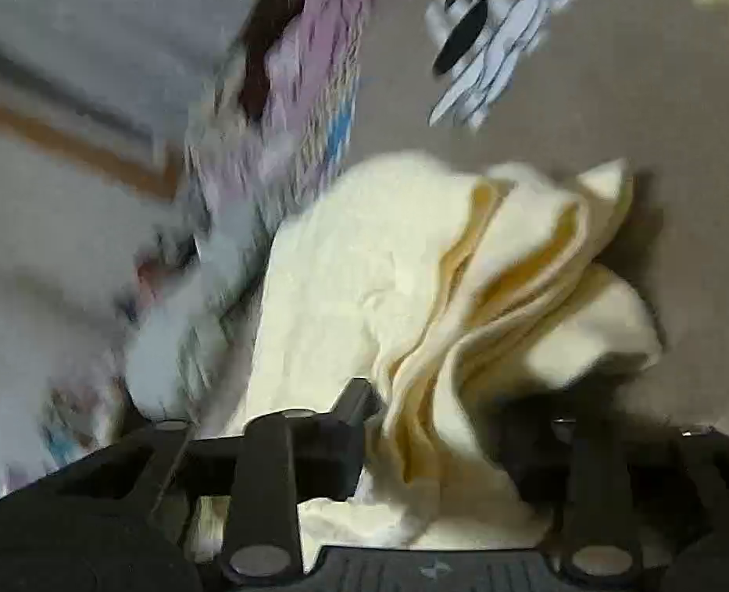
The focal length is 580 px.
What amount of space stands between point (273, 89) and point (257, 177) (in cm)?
21.8

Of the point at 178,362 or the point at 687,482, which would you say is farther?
the point at 178,362

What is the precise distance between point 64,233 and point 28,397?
0.649m

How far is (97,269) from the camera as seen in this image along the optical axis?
2.189 metres

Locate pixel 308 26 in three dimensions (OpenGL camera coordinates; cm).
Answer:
(-13.7, 59.6, -119.4)

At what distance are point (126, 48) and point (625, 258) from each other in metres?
1.790

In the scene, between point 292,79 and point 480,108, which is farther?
point 292,79

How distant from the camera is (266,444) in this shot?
0.287 ft

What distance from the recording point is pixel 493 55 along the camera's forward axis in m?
0.276

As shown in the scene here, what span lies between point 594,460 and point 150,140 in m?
2.036

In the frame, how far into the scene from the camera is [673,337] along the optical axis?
0.107 metres

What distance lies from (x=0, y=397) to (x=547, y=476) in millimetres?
2297

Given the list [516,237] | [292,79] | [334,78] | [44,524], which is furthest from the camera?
[292,79]

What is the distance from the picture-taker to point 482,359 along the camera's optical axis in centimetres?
11.9

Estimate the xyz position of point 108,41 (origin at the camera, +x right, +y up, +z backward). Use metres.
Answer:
(-0.808, 0.754, -1.538)

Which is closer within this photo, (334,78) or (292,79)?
(334,78)

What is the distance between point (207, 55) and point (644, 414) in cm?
171.8

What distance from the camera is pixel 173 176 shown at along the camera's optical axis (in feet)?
6.431

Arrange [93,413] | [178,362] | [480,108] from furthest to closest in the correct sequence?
[93,413]
[178,362]
[480,108]

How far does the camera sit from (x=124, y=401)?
4.877 ft

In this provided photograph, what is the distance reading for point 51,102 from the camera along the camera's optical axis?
179.1 centimetres

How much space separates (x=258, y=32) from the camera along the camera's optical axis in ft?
5.051

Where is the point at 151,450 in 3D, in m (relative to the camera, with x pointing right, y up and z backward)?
(-0.034, -0.024, -0.085)
